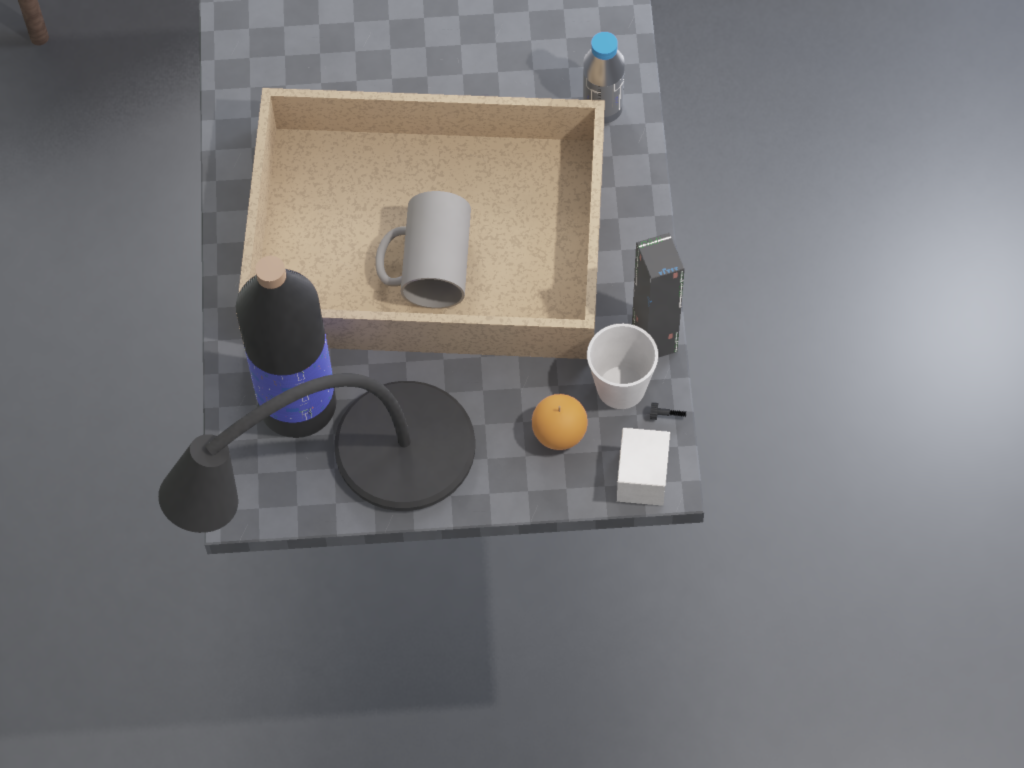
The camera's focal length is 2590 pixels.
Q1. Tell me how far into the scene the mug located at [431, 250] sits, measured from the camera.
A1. About 2.93 meters.

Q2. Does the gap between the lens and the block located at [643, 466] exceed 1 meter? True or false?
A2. True.

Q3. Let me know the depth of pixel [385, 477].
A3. About 2.87 meters.

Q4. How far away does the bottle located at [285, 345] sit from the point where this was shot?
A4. About 2.71 meters.

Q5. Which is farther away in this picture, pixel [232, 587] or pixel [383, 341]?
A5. Pixel [232, 587].

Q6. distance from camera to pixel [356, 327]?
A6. About 2.91 meters.

